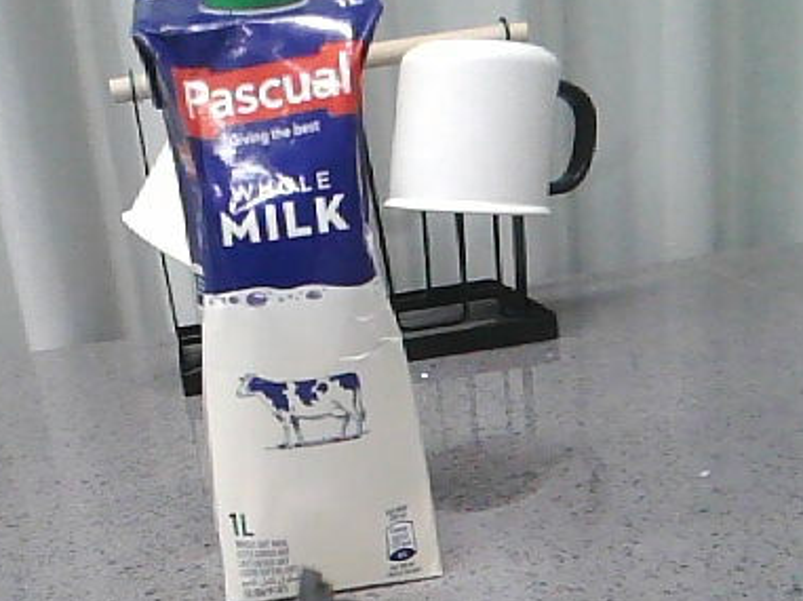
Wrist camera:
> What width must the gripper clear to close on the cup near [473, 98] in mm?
85
